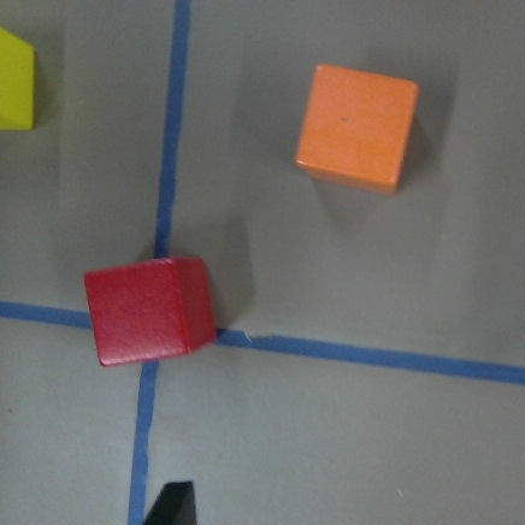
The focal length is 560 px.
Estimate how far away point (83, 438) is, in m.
0.341
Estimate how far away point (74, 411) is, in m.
0.341
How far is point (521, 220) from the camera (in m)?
0.303
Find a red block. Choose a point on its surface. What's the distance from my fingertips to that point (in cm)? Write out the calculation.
Where the fingertips would meet: at (361, 490), depth ≈ 16.0 cm
Red block: at (151, 306), depth ≈ 27.9 cm
Ahead = object depth - fingertip depth = 27.9 - 16.0 = 11.9 cm
Right of the fingertips ≈ -9.6 cm
Down from the fingertips ≈ -4.9 cm
Distance = sqrt(ahead^2 + right^2 + down^2) = sqrt(11.9^2 + (-9.6)^2 + (-4.9)^2) = 16.1 cm
